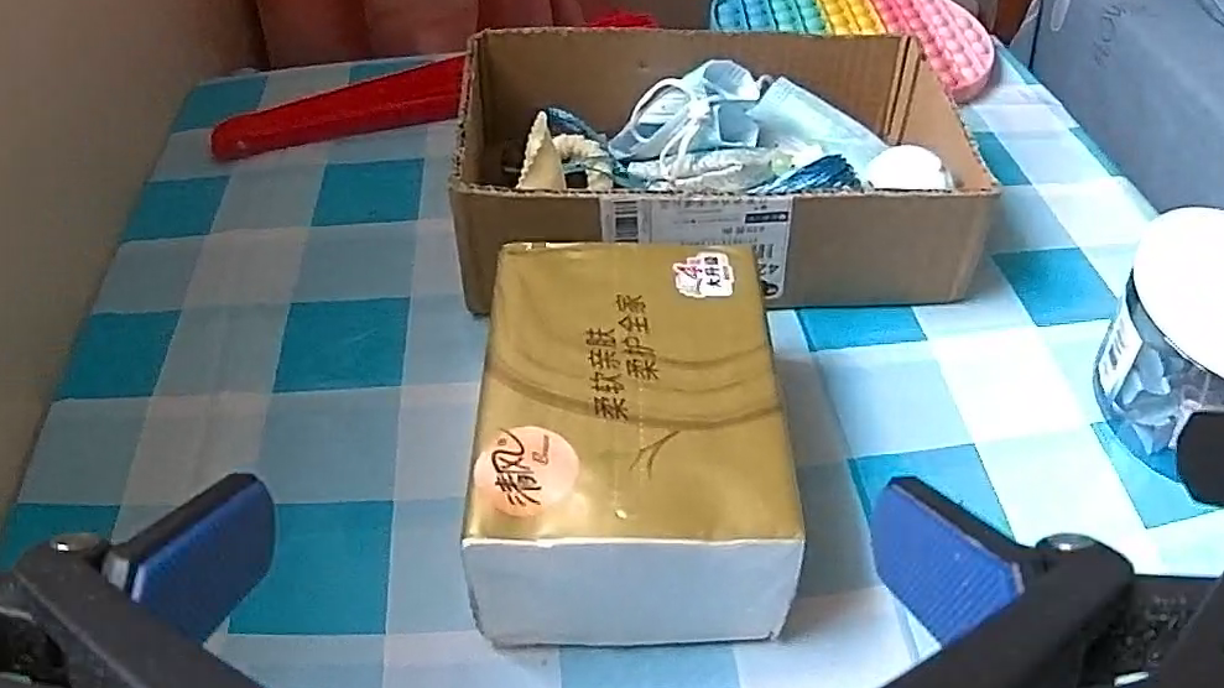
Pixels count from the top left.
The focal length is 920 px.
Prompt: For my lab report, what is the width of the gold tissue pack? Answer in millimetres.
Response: 92 millimeters

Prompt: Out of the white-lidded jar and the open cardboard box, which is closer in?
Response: The white-lidded jar

